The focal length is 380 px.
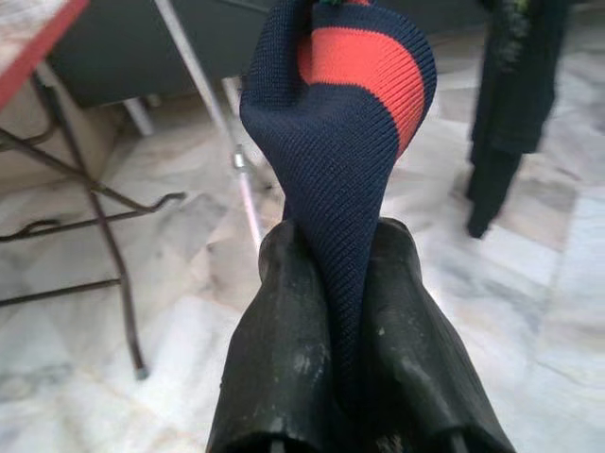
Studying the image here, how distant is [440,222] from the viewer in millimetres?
1008

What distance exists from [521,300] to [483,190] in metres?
0.27

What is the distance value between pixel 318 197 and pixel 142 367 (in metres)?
0.92

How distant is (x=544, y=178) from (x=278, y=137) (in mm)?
1196

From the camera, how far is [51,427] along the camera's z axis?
2.717 ft

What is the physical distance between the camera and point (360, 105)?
0.07 metres

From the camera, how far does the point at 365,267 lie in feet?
0.22

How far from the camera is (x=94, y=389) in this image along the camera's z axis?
86.7cm

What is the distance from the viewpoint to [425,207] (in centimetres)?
105.1

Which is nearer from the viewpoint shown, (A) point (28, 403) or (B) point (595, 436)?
(B) point (595, 436)

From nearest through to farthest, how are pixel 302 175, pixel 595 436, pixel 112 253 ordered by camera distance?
pixel 302 175 → pixel 595 436 → pixel 112 253

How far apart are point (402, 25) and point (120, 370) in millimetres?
992

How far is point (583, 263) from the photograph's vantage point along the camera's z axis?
86.9cm

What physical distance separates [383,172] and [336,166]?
0.01 meters

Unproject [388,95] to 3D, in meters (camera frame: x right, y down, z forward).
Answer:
(0.017, -0.027, 0.074)

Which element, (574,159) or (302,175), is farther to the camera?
(574,159)

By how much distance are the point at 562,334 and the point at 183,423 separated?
0.82 metres

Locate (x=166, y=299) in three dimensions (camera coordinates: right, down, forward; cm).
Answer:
(-35.2, 18.4, 99.5)

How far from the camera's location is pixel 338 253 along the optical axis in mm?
65

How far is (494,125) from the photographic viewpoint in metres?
0.74

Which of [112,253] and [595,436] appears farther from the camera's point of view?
[112,253]

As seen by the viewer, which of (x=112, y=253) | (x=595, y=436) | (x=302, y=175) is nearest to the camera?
(x=302, y=175)

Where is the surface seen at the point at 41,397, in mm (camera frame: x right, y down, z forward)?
(-605, 392, 877)
